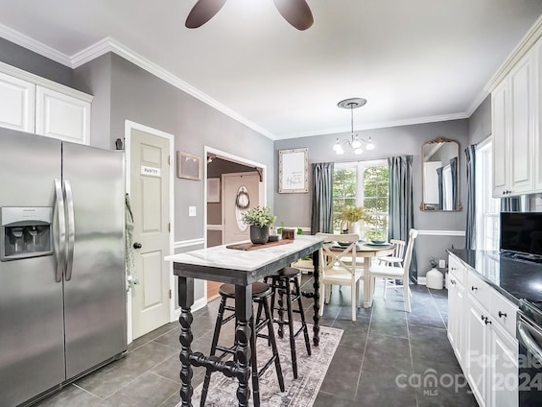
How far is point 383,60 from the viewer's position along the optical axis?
297 centimetres

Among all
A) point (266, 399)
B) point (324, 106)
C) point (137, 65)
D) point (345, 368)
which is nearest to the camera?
point (266, 399)

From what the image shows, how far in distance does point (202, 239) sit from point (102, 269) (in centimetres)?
165

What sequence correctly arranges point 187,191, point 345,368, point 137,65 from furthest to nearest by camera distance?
point 187,191
point 137,65
point 345,368

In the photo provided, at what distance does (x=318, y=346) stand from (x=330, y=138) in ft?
13.2

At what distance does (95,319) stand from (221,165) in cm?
487

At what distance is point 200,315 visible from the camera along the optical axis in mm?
3419

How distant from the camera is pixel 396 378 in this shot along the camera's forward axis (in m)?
2.19

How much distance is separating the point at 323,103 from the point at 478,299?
3162 mm

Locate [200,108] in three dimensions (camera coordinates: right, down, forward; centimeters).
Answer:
(-97, -128, 369)

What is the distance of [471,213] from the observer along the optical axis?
14.0 feet

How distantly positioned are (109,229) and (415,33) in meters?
3.13

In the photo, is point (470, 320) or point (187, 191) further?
point (187, 191)

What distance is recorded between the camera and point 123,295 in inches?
92.4

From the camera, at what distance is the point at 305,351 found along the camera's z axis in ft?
8.40

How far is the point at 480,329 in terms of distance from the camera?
1.77 m

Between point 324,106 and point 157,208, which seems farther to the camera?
point 324,106

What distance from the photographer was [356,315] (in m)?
3.47

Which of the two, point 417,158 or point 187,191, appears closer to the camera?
point 187,191

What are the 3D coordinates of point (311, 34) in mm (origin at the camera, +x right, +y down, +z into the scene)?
(350, -1504, 2479)

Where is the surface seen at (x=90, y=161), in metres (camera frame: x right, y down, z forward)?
(-1.42, -0.33, 2.11)

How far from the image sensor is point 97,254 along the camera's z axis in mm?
2141

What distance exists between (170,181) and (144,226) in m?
0.61
